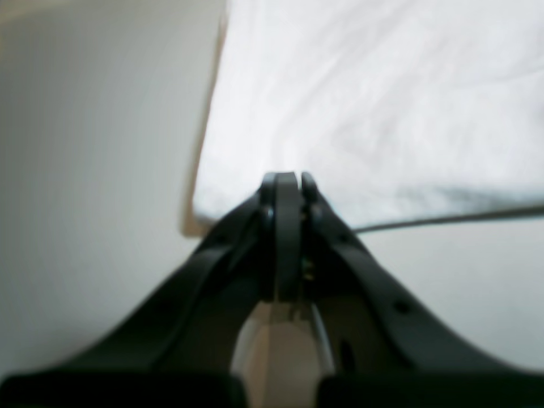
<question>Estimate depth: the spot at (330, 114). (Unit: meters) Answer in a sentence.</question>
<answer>The spot at (330, 114) lies at roughly 0.141 m from the camera.</answer>
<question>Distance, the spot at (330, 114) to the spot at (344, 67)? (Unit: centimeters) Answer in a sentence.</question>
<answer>distance from the spot at (330, 114) to the spot at (344, 67) is roughly 2.7 cm</answer>
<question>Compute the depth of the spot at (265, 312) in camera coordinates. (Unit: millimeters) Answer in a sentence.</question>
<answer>The estimated depth of the spot at (265, 312) from the camera is 119 mm.</answer>
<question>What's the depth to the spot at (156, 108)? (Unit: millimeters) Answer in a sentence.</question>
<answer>Seen from the camera, the spot at (156, 108) lies at a depth of 190 mm.</answer>
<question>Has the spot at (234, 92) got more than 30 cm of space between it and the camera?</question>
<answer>No</answer>
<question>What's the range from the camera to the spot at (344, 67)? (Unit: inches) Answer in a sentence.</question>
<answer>The z-distance from the camera to the spot at (344, 67) is 5.8 in.</answer>
